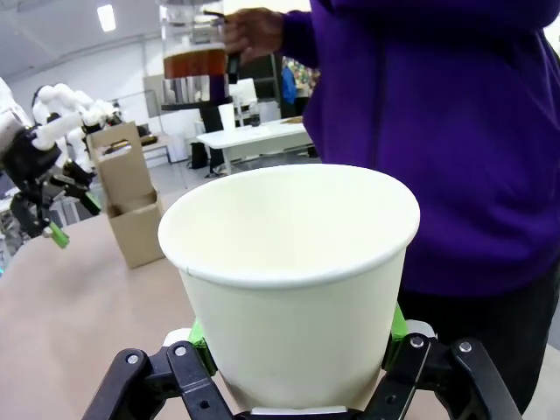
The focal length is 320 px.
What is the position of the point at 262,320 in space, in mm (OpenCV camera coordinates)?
(-4, 24, 72)

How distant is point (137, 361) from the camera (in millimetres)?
89

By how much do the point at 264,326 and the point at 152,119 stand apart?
21.216 ft

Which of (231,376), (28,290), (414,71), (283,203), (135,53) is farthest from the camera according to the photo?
(135,53)

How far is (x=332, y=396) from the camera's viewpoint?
8.9cm

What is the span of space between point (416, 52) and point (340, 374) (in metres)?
0.24

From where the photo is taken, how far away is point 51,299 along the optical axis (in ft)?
1.37

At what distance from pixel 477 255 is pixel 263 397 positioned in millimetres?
227

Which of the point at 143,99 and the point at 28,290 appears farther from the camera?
the point at 143,99

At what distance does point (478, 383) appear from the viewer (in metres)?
0.07

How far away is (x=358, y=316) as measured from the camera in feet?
0.24

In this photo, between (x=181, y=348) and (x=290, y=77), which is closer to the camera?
(x=181, y=348)

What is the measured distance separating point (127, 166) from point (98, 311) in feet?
0.82

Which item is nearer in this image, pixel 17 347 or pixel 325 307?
pixel 325 307

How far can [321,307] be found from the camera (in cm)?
6.9

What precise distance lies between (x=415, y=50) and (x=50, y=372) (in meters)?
0.50

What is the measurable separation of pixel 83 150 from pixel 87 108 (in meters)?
0.74

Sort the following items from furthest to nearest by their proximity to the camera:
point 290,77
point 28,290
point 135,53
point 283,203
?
1. point 135,53
2. point 290,77
3. point 28,290
4. point 283,203

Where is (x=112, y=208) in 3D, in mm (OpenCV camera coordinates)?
(-290, -16, 505)

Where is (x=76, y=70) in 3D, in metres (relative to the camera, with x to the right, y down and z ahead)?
(-3.851, -2.810, 4.745)

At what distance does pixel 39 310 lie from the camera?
39.0 cm

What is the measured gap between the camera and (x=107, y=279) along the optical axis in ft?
1.51

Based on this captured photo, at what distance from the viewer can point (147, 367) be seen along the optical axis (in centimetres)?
9.1
